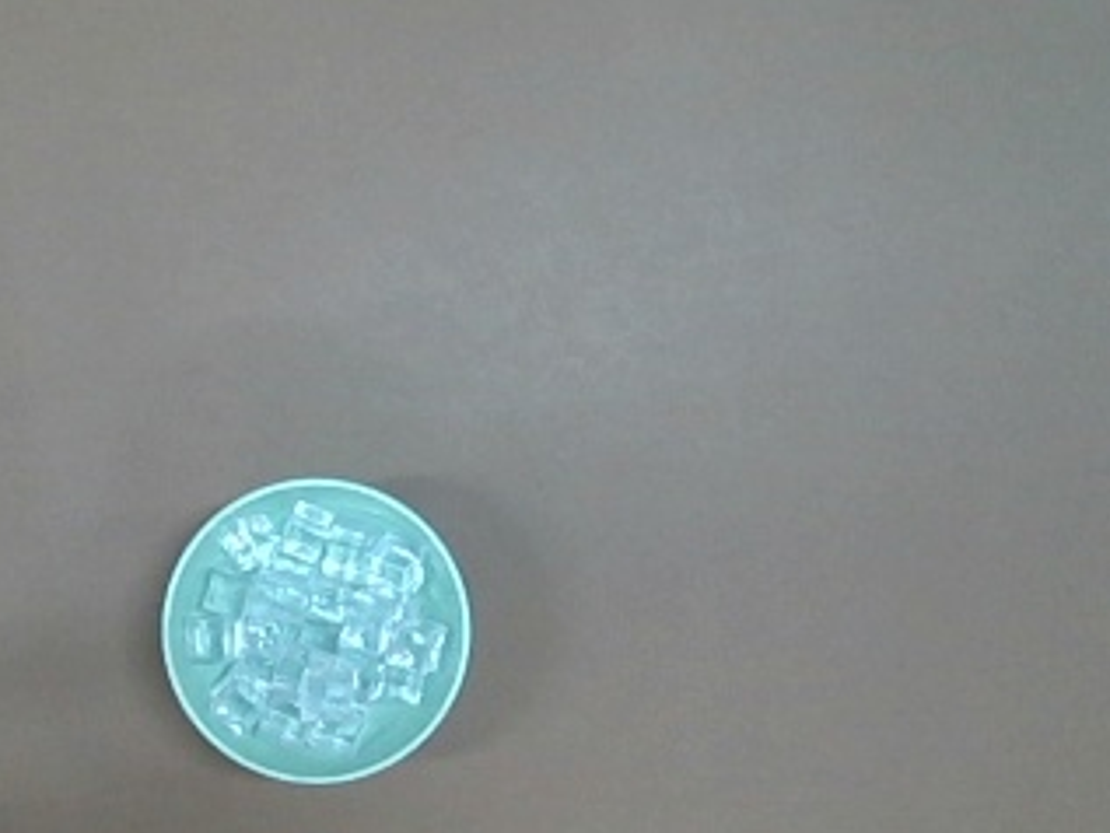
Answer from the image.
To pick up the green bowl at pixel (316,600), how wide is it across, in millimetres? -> 136
